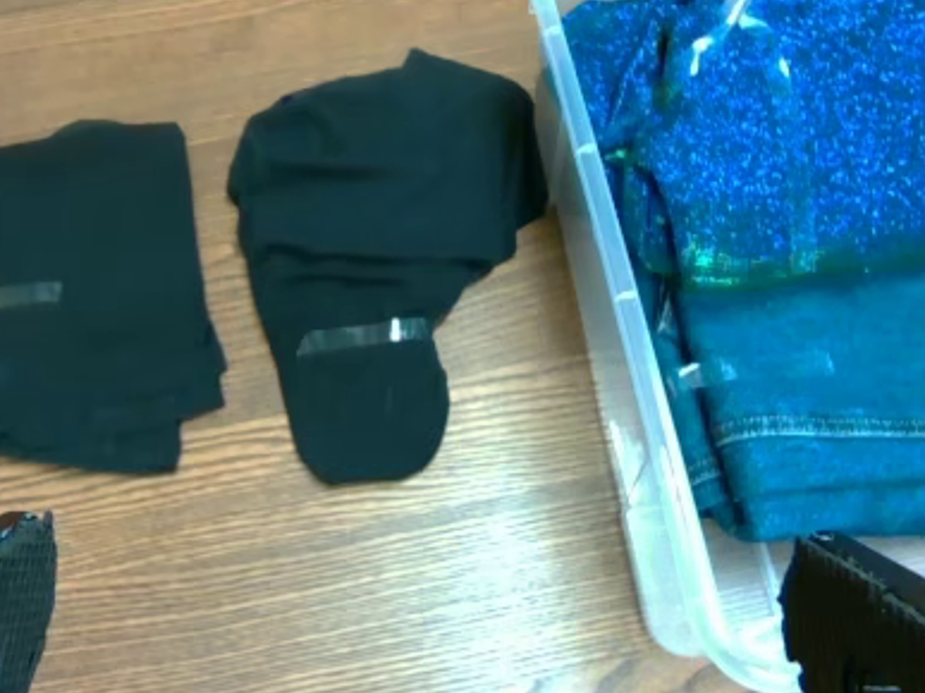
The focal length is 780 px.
<question>Compute the depth of the sparkly garment near (782, 92) in camera coordinates.</question>
<answer>0.385 meters.</answer>
<question>Which way is the sparkly garment near (782, 92), left or right of the gripper jaws?</question>
<answer>Right.</answer>
